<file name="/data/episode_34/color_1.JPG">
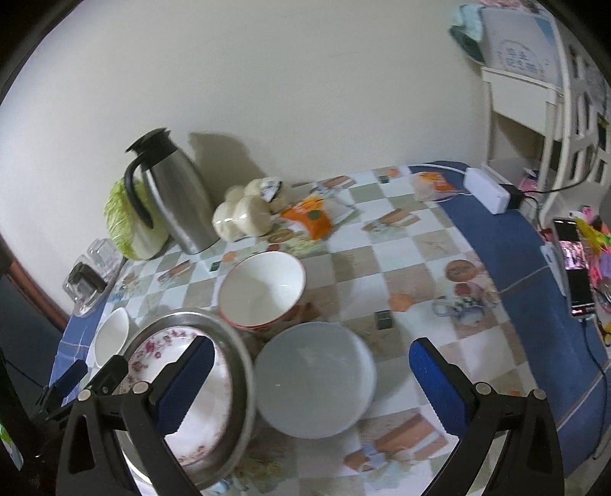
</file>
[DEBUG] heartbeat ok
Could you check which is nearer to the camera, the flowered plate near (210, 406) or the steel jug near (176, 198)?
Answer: The flowered plate.
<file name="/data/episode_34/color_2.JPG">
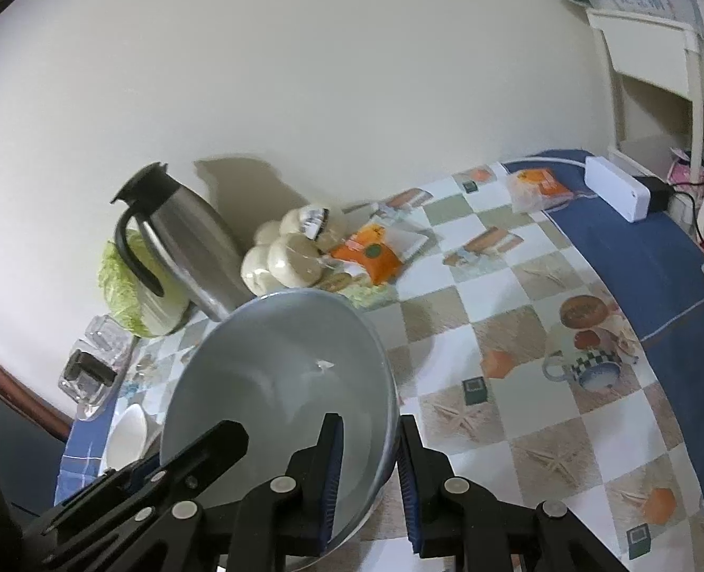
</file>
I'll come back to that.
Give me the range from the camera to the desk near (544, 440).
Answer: 19.8 cm.
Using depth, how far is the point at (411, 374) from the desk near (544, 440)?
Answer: 13.8 cm.
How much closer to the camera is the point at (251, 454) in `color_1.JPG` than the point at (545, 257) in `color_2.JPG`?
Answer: 12.8 cm.
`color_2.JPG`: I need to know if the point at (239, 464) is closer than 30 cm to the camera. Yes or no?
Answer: Yes.
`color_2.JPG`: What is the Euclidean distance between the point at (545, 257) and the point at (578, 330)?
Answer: 10.5 cm.
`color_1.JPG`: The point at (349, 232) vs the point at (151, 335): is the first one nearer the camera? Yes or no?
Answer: No.
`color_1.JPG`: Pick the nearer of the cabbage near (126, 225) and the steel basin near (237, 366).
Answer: The steel basin.
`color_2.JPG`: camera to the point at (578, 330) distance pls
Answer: 24.4 cm.
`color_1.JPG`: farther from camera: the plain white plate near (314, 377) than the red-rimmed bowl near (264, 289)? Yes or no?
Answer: No.
